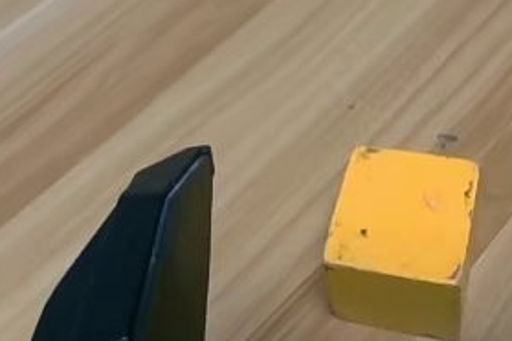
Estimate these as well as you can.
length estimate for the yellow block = 2.0 inches
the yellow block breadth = 1.4 inches
